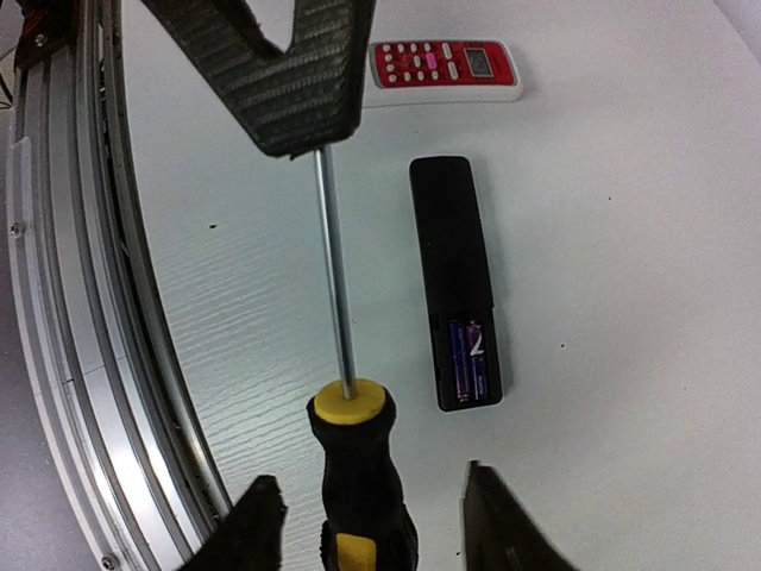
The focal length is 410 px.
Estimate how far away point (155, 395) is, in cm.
22.1
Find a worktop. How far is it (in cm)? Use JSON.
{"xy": [618, 238], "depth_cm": 25.3}
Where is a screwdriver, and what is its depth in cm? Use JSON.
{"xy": [357, 440], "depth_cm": 7.5}
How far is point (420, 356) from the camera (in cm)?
23.4
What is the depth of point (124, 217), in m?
0.25
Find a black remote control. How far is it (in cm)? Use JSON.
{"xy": [458, 274], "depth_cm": 23.1}
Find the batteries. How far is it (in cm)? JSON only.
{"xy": [471, 357], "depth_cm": 22.3}
